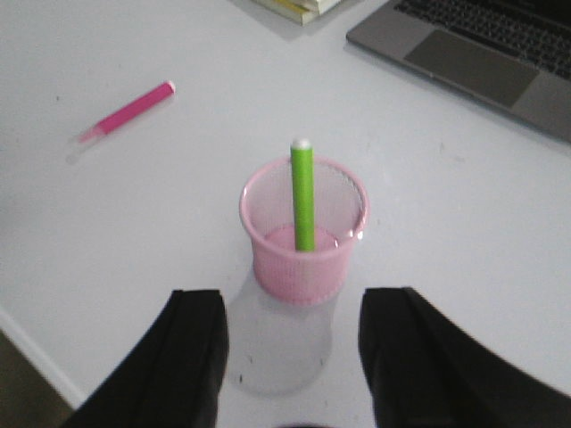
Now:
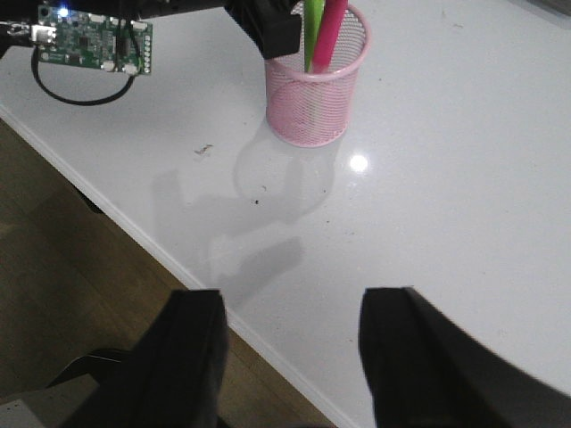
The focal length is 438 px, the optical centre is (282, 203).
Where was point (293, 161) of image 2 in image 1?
[284, 322]
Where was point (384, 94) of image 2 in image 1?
[383, 236]
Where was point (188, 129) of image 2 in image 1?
[166, 282]
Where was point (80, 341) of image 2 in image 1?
out of view
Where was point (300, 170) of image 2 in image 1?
[292, 334]
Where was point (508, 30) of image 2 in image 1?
[512, 161]
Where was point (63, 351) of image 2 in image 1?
out of view
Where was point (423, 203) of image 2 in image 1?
hidden
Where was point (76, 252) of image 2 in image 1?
hidden
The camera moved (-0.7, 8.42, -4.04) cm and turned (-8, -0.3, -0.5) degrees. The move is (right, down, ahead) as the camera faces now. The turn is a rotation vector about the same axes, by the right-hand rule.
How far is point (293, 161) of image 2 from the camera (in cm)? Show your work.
Same point in image 1: (284, 322)
Lens distortion: small
Corrected for the turn = (284, 322) rotated by (8, 0.3, 0.5) degrees = (285, 258)
Shift in y = 258 − 161 = 97 px
Pixels from centre = 258 − 203 = 55 px
Depth = (focal length × move down − pixels from centre × move ahead) ÷ shift = (438 × 8.42 − 55 × (-4.04)) ÷ 97 = (3687.96 − (-222.2)) ÷ 97 = 3910.16 ÷ 97 = 40.3 cm
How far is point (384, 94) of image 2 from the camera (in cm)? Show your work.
Same point in image 1: (383, 236)
Lens distortion: small
Corrected for the turn = (383, 236) rotated by (8, 0.3, 0.5) degrees = (385, 176)
Shift in y = 176 − 94 = 82 px
Pixels from centre = 176 − 203 = -27 px
Depth = (focal length × move down − pixels from centre × move ahead) ÷ shift = (438 × 8.42 − (-27) × (-4.04)) ÷ 82 = (3687.96 − 109.08) ÷ 82 = 3578.88 ÷ 82 = 43.6 cm
